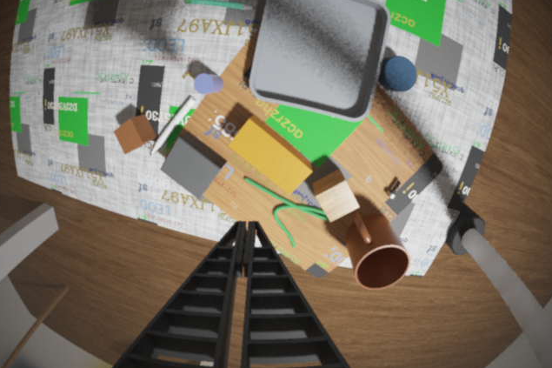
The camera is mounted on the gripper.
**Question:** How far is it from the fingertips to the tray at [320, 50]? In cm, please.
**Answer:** 26.9 centimetres

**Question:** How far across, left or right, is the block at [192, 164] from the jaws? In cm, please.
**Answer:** left by 9.2 centimetres

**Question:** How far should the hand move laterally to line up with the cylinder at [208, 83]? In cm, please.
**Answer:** left by 6.0 centimetres

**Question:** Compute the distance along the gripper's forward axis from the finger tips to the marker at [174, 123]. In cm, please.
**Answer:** 23.4 centimetres

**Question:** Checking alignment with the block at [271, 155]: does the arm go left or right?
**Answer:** right

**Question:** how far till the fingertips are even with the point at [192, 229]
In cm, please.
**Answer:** 25.0 centimetres

